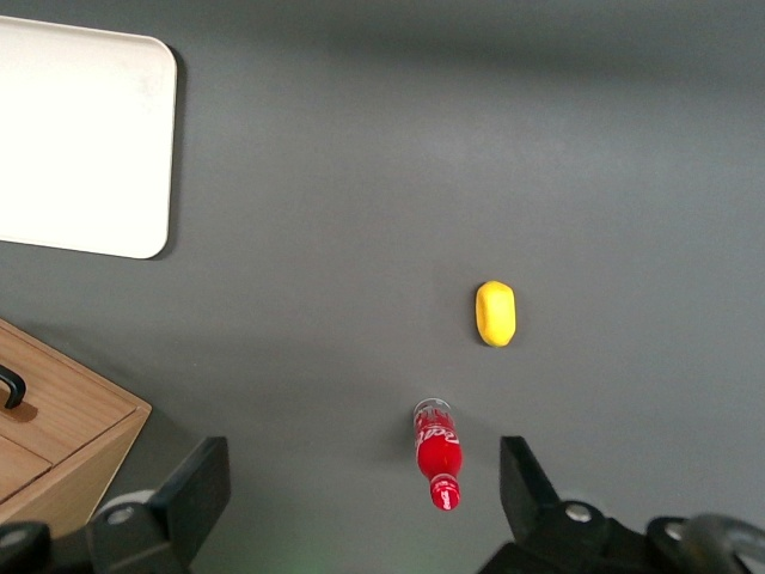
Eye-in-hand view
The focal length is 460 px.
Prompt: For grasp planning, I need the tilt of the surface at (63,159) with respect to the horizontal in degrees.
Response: 0

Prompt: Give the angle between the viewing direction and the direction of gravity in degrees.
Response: 9

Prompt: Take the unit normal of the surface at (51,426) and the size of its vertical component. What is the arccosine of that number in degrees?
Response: 88

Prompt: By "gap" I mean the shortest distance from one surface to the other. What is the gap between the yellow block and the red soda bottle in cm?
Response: 9.7

